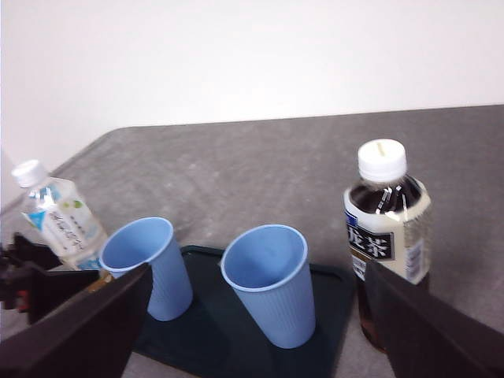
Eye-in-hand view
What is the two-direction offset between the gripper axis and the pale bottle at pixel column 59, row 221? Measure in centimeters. Move the gripper 23.3cm to the left and 11.6cm down.
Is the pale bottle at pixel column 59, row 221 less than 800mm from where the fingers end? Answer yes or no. Yes.
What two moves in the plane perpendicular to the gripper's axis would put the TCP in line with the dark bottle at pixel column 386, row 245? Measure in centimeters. Aligning the claw with the dark bottle at pixel column 386, row 245 in the gripper's frame takes 8.9cm to the right and 5.6cm down.
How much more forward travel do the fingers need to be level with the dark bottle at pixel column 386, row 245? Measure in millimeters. Looks like 114mm.
